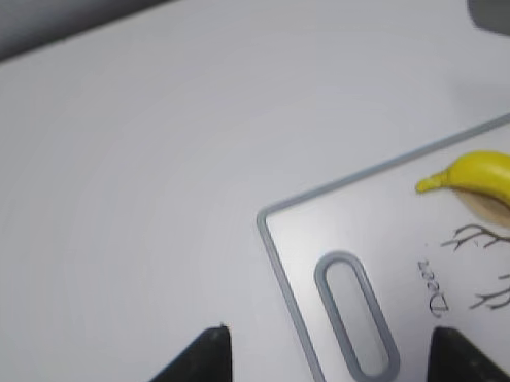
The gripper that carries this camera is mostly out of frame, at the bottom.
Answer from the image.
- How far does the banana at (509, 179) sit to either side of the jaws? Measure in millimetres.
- 135 mm right.
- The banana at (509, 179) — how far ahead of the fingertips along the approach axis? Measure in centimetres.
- 25.8 cm.
